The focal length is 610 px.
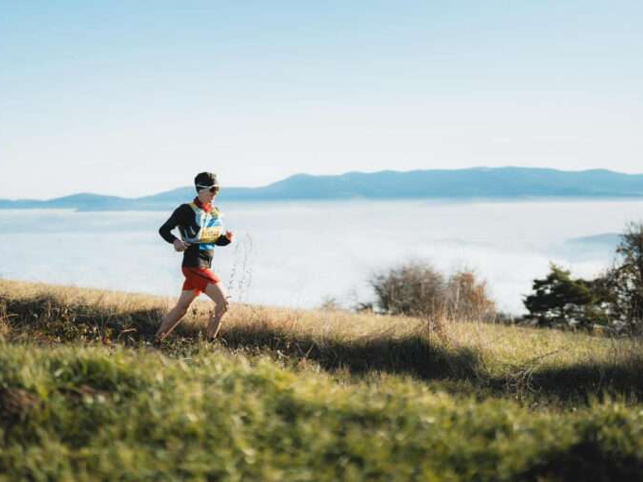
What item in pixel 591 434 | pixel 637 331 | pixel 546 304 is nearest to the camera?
pixel 591 434

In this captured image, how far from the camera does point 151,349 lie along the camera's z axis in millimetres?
7157

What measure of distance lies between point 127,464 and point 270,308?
7.74 metres

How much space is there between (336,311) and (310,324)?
3.93m

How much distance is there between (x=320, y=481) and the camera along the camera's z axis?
11.1 feet

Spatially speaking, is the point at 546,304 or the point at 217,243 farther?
the point at 546,304

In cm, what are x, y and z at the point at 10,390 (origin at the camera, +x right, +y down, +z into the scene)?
(-212, 102, 413)

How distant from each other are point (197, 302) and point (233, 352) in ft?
11.3

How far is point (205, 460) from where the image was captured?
11.4ft

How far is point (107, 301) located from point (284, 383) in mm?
6711

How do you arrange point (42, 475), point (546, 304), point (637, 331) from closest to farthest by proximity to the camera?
point (42, 475) < point (637, 331) < point (546, 304)

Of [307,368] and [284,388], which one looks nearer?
[284,388]

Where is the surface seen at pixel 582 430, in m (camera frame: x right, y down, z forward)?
(1.84, 1.33, 4.27)

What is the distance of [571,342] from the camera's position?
11.1 m

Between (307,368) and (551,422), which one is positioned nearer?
(551,422)

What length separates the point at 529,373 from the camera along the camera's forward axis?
825cm

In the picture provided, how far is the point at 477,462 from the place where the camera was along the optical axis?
12.2ft

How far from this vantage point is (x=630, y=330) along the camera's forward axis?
375 inches

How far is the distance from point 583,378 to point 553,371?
0.39 meters

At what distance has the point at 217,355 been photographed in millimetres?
5584

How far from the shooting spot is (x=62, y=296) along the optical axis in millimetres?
10633

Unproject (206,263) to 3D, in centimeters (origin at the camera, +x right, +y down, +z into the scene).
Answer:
(-156, 30, 826)

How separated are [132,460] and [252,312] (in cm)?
634
